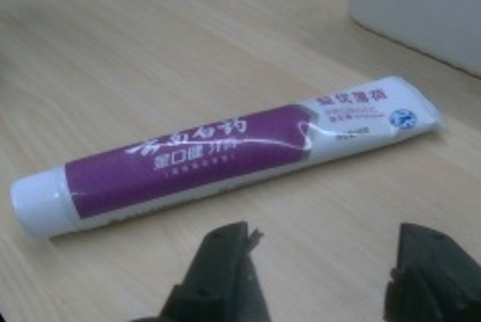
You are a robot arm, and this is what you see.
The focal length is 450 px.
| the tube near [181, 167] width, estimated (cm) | 3 |
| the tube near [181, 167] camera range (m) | 0.19 |
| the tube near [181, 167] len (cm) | 20 |
